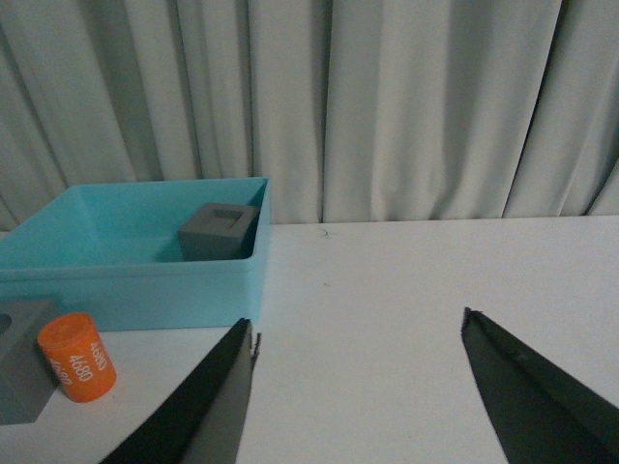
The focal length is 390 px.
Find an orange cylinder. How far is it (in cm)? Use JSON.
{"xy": [70, 340], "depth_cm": 35.1}
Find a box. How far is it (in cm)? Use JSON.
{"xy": [98, 251], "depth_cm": 63.1}
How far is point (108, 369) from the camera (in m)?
0.394
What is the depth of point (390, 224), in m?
0.687
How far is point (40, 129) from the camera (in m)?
0.598
